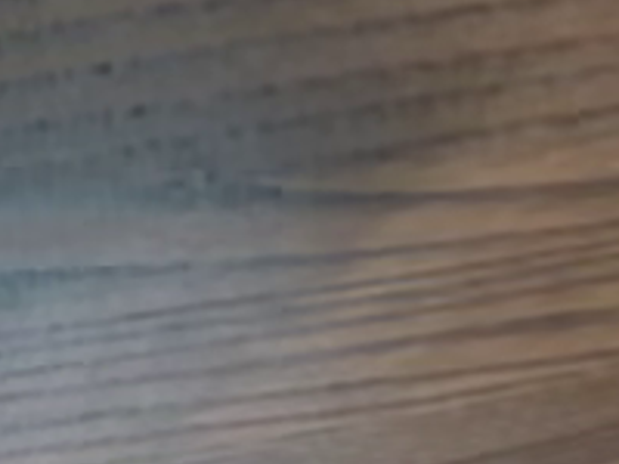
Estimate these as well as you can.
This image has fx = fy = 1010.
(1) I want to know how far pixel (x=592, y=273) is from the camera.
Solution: Approximately 19.3 centimeters
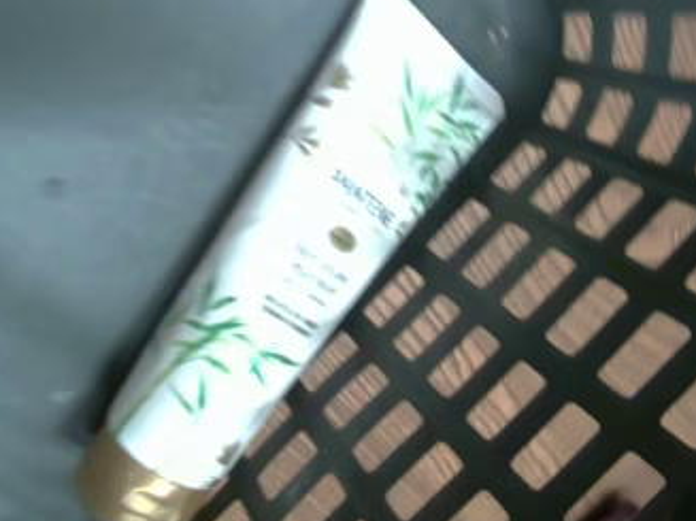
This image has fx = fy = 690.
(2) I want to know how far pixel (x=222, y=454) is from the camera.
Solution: Approximately 24.5 centimeters
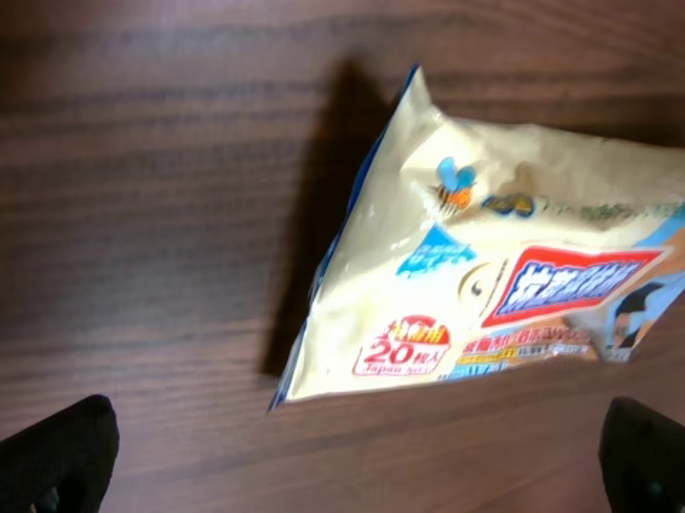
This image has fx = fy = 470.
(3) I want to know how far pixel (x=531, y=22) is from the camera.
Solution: Approximately 16.8 centimeters
